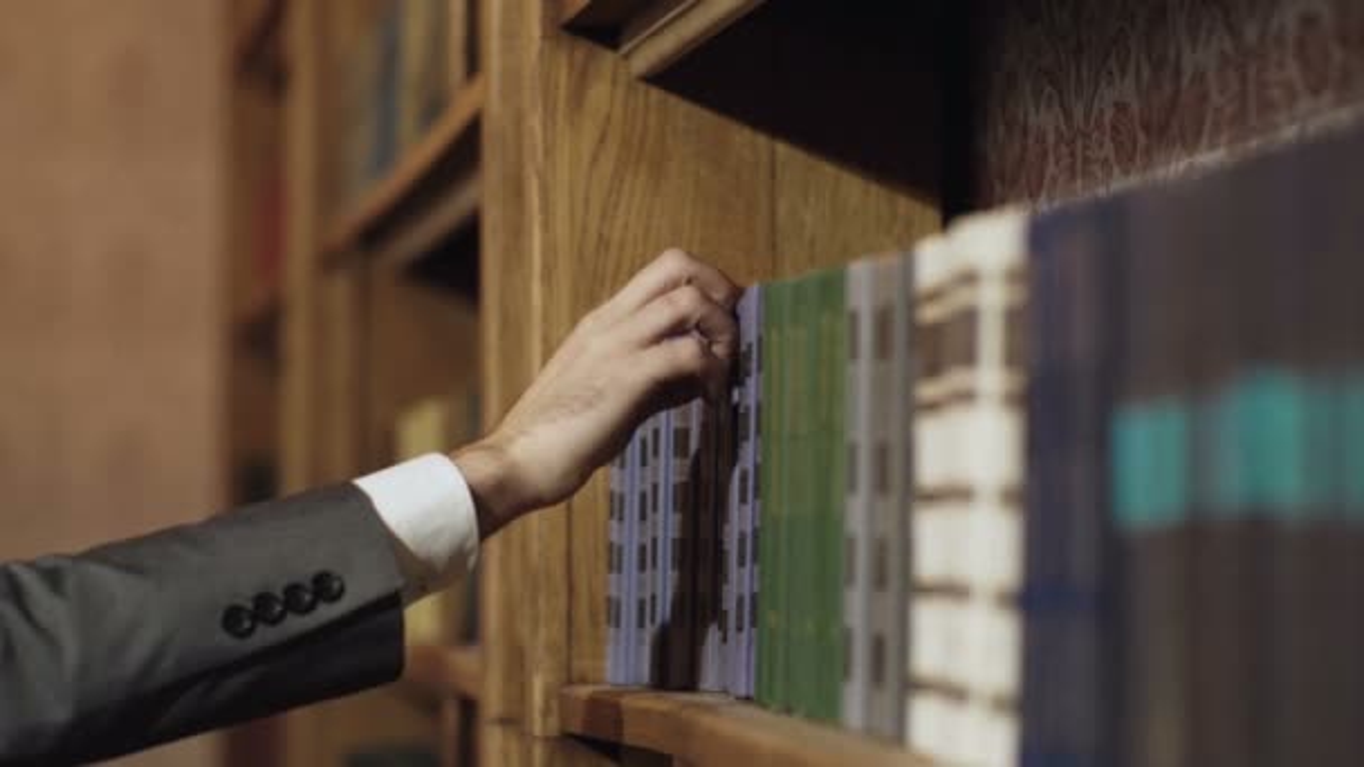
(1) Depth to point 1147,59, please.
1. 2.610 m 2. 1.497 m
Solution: 2.
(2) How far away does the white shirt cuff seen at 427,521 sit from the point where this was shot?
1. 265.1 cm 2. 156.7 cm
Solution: 2.
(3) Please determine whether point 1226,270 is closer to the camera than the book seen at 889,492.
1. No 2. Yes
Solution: 2.
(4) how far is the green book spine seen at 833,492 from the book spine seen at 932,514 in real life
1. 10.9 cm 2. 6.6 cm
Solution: 1.
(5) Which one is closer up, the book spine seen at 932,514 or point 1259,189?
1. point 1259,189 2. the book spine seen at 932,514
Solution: 1.
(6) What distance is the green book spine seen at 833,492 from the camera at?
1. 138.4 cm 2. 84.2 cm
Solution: 1.
